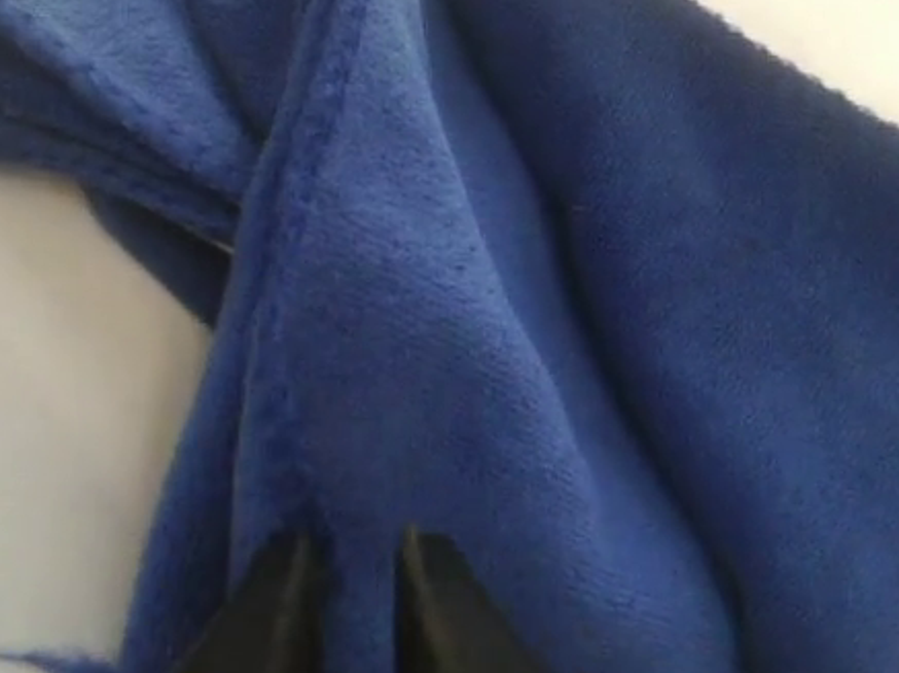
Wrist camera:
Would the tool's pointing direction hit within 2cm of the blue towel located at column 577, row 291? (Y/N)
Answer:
N.
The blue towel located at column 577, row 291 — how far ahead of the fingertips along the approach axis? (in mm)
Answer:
74
